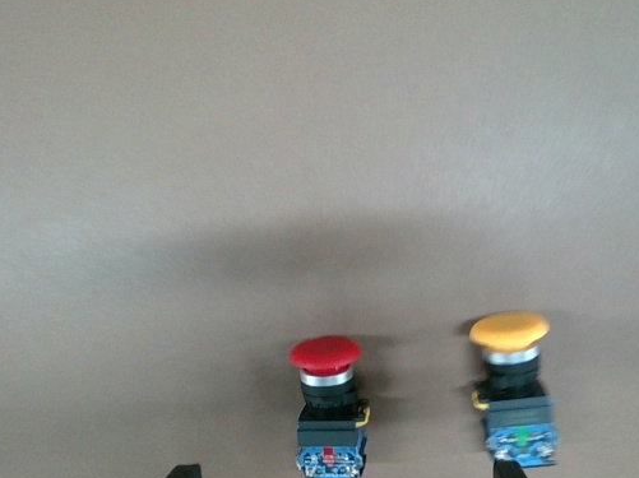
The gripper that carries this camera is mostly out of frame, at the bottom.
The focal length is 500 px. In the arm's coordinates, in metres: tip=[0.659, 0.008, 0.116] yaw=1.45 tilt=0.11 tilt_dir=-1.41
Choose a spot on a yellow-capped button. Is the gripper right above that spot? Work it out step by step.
Yellow-capped button: at (503, 333)
Going straight down, the gripper lands at: (381, 366)
Offset right in the picture ≈ 0.063 m
Offset up in the picture ≈ 0.026 m
Picture right, in the arm's axes = (cos(yaw), sin(yaw)) = (cos(1.45), sin(1.45)) = (0.121, 0.993)
Picture up, in the arm's axes = (-sin(yaw), cos(yaw)) = (-0.993, 0.121)
Move = offset right × picture right + offset up × picture up = 0.063 × (0.121, 0.993) + 0.026 × (-0.993, 0.121) = (-0.018, 0.066) m
Goal = tip + move = (0.659, 0.008) + (-0.018, 0.066) = (0.641, 0.074) m
Distance to move = √((-0.018)² + 0.066²) = 0.068 m
Lined up (within 0.02 m)? 0.068 ≥ 0.02, so no
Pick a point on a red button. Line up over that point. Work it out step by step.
Red button: at (324, 356)
Going straight down, the gripper lands at: (381, 366)
Offset right in the picture ≈ -0.027 m
Offset up in the picture ≈ 0.012 m
Picture right, in the arm's axes = (cos(yaw), sin(yaw)) = (cos(1.45), sin(1.45)) = (0.121, 0.993)
Picture up, in the arm's axes = (-sin(yaw), cos(yaw)) = (-0.993, 0.121)
Move = offset right × picture right + offset up × picture up = -0.027 × (0.121, 0.993) + 0.012 × (-0.993, 0.121) = (-0.015, -0.025) m
Goal = tip + move = (0.659, 0.008) + (-0.015, -0.025) = (0.644, -0.017) m
Distance to move = √((-0.015)² + (-0.025)²) = 0.029 m
Lined up already (within 0.02 m)? 0.029 ≥ 0.02, so no
